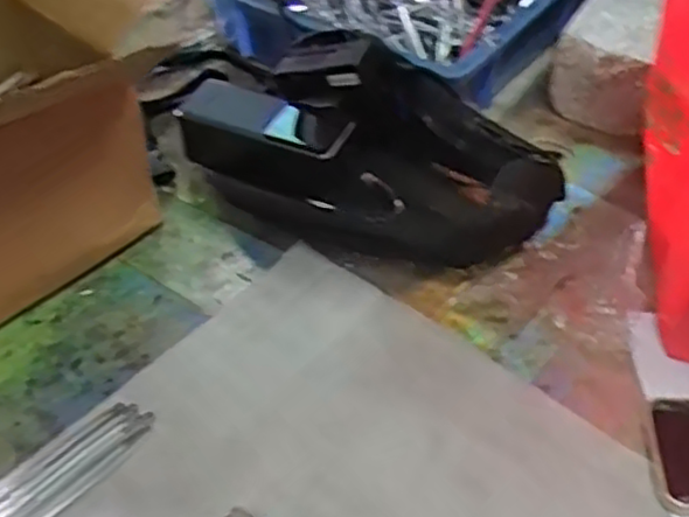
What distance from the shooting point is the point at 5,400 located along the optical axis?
1.627ft

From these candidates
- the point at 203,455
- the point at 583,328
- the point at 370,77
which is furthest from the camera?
the point at 370,77

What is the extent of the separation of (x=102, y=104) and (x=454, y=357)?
0.847 ft

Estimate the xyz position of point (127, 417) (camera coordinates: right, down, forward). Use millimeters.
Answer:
(-125, 92, 480)

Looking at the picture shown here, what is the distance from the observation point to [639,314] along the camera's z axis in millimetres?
515

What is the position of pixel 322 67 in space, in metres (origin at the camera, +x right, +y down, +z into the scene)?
(-0.016, -0.143, 0.596)

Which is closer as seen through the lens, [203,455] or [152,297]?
[203,455]

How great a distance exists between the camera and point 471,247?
0.561 metres

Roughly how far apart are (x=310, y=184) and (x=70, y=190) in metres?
0.175

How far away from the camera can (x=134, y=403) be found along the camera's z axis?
488 millimetres

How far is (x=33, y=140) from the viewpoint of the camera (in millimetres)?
444

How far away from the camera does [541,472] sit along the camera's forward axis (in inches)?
17.85

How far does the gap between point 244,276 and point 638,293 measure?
10.51 inches

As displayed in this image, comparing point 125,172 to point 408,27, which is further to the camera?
point 408,27

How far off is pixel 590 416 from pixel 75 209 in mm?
342

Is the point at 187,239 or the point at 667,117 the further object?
the point at 187,239

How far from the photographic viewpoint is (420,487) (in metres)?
0.450

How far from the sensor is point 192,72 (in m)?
0.704

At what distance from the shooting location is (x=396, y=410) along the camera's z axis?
1.572 ft

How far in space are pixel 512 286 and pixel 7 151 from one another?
0.316 metres

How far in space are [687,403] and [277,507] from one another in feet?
0.830

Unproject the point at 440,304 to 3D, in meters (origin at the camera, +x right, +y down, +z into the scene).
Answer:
(0.065, 0.031, 0.535)

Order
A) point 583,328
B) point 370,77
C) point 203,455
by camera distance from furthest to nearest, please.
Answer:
point 370,77 > point 583,328 > point 203,455
